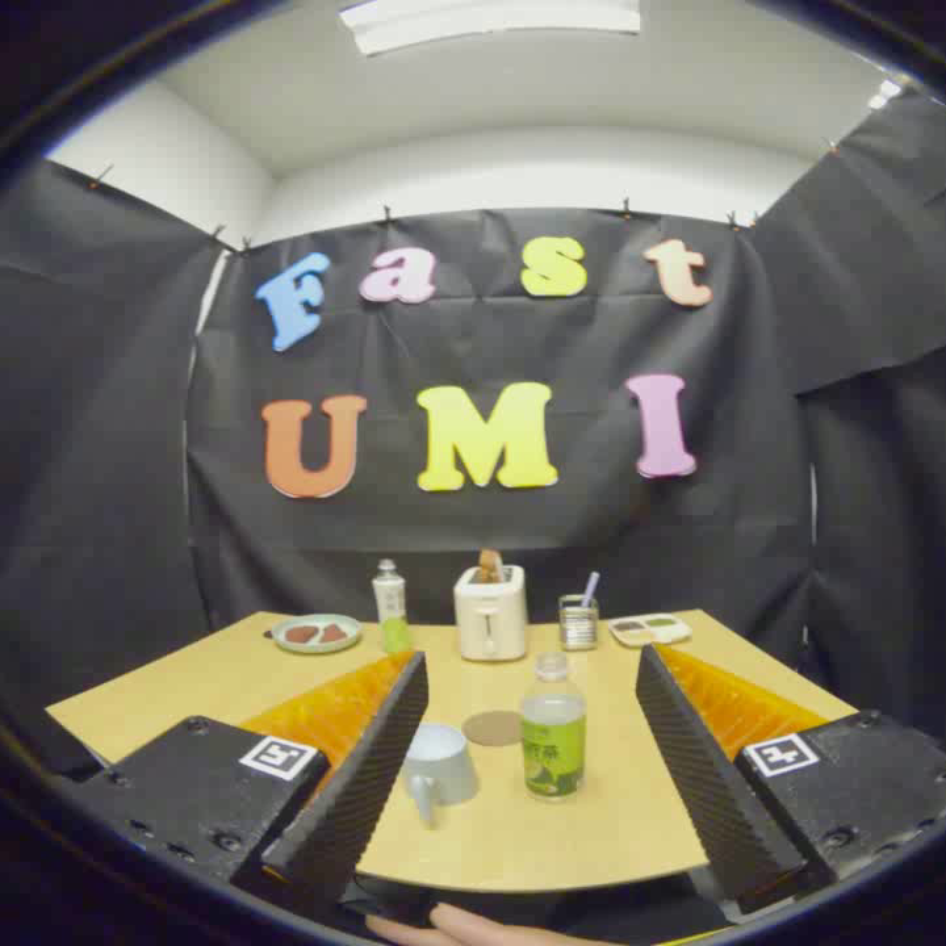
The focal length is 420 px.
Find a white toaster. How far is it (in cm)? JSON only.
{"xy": [489, 612], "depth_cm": 66.6}
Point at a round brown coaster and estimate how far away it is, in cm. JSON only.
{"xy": [493, 728], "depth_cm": 42.9}
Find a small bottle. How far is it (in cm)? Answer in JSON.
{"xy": [390, 599], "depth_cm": 69.9}
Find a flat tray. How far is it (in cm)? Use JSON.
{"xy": [649, 630], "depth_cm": 75.1}
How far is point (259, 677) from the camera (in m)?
0.486
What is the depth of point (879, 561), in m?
0.711
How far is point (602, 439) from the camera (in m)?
1.013
